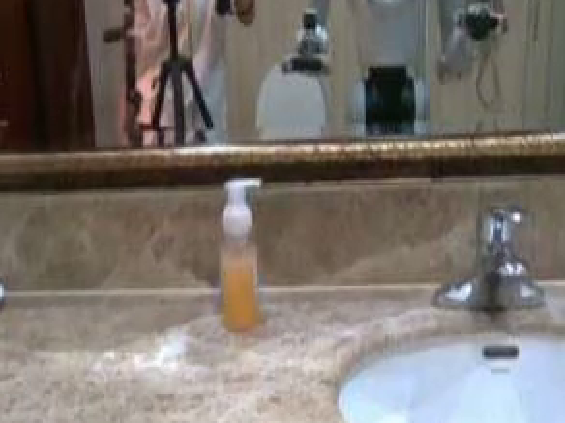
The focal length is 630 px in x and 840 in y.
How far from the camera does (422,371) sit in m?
0.761

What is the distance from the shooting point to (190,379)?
72.4 cm

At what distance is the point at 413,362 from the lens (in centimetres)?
77.2

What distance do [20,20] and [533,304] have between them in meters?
1.910

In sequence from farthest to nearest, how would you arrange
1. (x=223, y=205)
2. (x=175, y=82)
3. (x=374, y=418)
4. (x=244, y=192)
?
(x=175, y=82)
(x=223, y=205)
(x=244, y=192)
(x=374, y=418)

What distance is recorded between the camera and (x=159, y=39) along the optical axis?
77.00 inches

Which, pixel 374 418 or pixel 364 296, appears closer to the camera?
pixel 374 418

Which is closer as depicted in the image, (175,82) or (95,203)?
(95,203)

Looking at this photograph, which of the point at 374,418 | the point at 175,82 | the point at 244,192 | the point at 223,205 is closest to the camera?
the point at 374,418

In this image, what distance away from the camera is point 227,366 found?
2.465 ft

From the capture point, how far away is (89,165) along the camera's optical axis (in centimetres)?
91.8

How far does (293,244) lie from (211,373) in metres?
0.243

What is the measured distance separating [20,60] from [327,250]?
166.5 centimetres

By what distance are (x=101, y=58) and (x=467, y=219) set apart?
162.1cm

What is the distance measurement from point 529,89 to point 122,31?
2130mm

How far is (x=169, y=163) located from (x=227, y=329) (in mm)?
211

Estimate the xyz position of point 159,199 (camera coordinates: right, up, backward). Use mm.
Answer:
(-185, 12, -929)

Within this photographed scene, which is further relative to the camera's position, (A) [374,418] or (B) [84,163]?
(B) [84,163]

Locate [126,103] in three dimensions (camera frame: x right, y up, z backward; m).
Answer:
(-0.498, 0.256, -1.977)

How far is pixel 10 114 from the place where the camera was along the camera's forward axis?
2212 millimetres

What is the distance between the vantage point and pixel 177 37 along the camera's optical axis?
1.896 metres

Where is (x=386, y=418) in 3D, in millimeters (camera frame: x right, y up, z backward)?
(108, -165, -665)

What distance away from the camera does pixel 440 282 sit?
930 millimetres
